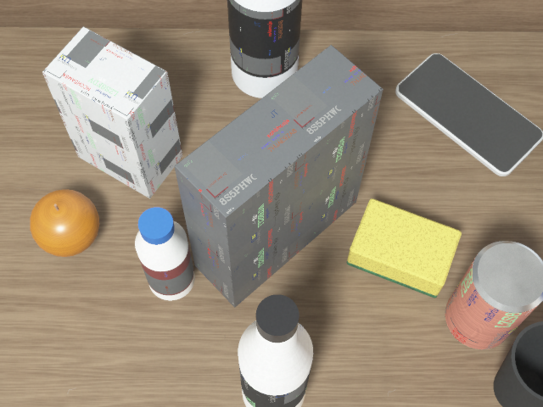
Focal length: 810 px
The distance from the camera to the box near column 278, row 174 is 24.6 inches.
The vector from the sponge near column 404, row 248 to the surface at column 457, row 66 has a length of 10.0 inches.
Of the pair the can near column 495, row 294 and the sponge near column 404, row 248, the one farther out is the sponge.
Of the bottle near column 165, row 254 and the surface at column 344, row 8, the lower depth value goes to the bottle near column 165, row 254.
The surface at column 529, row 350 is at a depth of 29.2 inches.
